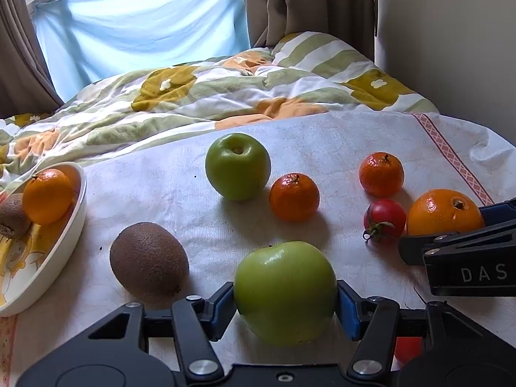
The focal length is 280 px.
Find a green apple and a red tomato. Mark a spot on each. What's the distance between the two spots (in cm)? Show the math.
Green apple: pixel (285, 292), depth: about 11.7 cm
Red tomato: pixel (385, 218), depth: about 18.2 cm
Gap across the image: about 7.6 cm
Depth gap = 18.2 - 11.7 = 6.5 cm
Total distance = sqrt(gap across the image^2 + depth gap^2) = sqrt(7.6^2 + 6.5^2) = 10.0 cm
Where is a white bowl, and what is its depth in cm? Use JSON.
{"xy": [68, 234], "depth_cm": 17.8}
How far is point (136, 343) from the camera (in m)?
0.069
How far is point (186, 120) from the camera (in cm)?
69.3
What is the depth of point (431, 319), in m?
0.084
